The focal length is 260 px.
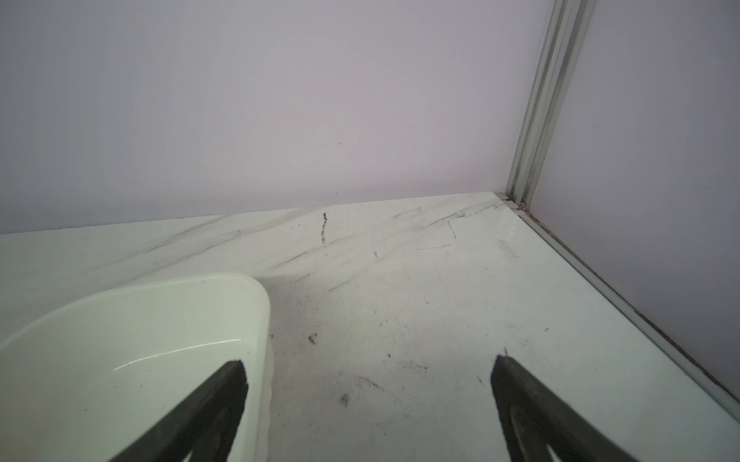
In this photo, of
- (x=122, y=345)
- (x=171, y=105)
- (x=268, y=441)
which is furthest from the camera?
(x=171, y=105)

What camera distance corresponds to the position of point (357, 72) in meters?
0.347

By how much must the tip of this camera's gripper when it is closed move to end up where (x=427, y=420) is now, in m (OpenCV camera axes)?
(0.043, 0.074, 0.081)

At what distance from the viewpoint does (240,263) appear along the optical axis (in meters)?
0.309

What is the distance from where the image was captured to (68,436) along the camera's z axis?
0.171 meters

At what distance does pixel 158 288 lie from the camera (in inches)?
7.65

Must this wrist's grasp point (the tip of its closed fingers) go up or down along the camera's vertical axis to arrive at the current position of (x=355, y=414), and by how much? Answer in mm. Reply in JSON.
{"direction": "down", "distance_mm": 73}

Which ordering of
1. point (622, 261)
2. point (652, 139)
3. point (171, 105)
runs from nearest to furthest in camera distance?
1. point (652, 139)
2. point (622, 261)
3. point (171, 105)

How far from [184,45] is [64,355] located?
12.44 inches

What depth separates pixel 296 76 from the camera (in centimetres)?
34.1

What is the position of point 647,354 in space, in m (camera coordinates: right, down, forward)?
(0.225, 0.098, 0.206)

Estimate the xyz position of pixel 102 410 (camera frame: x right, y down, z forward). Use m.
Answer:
(-0.185, 0.124, 0.182)

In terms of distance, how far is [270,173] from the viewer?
40.4cm

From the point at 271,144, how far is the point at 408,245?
0.791 feet

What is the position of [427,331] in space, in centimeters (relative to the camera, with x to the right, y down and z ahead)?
(5.4, 8.9, 22.9)

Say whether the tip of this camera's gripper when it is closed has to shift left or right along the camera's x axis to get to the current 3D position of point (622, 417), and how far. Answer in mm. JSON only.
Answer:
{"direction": "right", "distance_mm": 172}

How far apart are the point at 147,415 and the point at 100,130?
1.187 feet

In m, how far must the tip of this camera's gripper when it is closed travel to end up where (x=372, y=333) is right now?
0.140

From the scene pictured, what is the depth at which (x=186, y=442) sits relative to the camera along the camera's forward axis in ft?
0.217

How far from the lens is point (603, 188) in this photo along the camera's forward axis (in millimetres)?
322

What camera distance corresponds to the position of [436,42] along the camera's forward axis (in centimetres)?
34.0

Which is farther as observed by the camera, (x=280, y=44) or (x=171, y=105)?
(x=171, y=105)

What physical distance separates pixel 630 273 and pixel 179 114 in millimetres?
590

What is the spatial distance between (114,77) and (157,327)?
31.0cm

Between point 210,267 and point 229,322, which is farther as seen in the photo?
point 210,267

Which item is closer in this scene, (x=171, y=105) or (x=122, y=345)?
(x=122, y=345)

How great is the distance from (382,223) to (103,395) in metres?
0.301
